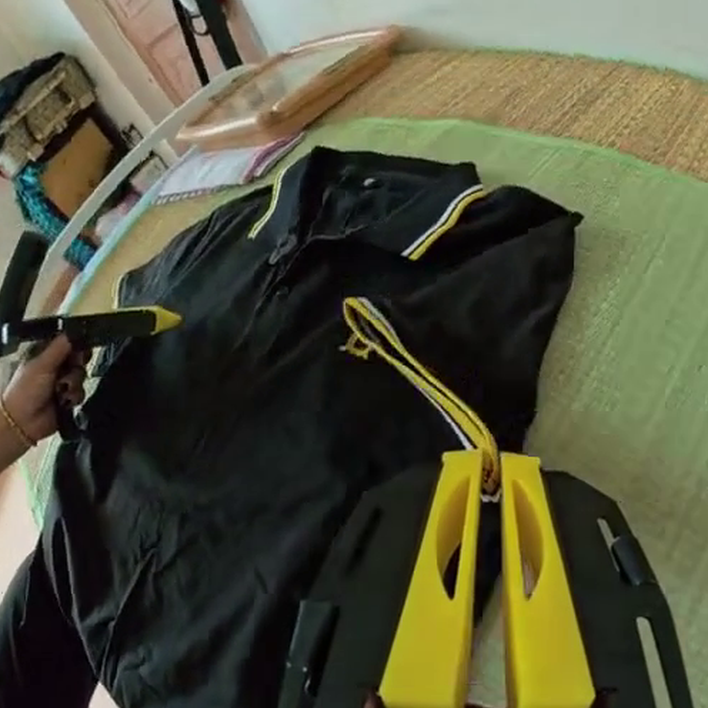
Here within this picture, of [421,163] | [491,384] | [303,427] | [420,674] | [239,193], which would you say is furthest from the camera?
[239,193]

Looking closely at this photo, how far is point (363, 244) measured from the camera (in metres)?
0.357

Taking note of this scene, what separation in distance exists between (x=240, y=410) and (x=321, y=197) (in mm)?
240

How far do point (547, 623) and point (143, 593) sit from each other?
364mm

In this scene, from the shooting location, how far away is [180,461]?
0.348 metres

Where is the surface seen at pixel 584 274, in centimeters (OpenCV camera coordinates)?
(16.4, -6.7, 26.6)

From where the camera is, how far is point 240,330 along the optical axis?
15.46 inches

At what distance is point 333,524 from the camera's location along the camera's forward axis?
0.250 metres

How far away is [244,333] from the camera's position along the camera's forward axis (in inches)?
15.26

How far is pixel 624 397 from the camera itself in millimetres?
208

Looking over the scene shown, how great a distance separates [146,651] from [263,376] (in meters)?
0.256

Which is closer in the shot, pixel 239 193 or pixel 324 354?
pixel 324 354

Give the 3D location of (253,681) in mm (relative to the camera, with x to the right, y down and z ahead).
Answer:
(-88, 210, 216)

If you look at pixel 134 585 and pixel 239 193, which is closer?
pixel 134 585

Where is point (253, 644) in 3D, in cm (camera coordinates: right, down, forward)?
(-8.4, 18.8, 23.1)

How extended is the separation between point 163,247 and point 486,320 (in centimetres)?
53.4

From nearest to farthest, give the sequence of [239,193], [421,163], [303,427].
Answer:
[303,427] → [421,163] → [239,193]

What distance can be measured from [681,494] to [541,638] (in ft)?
0.622

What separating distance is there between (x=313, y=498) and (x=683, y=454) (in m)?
0.244

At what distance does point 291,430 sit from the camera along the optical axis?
305 mm

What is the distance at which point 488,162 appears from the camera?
37.7cm

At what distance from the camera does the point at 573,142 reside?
349 mm

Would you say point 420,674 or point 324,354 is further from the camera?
point 324,354
